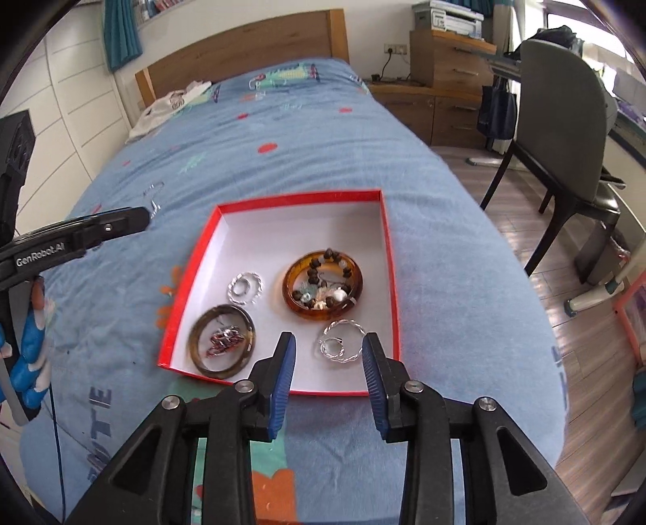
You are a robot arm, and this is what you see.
far object the watch at 222,343 vs the surface at 423,234	the surface at 423,234
real distance the blue bedspread at 323,162 to the watch at 222,343	12.5 inches
the blue bedspread at 323,162 camera distance	15.0 inches
the surface at 301,440 camera distance	6.0 inches
direct distance the surface at 459,91–the shallow red-rimmed white box at 390,259	64.7 inches
the shallow red-rimmed white box at 390,259 depth	8.2 inches
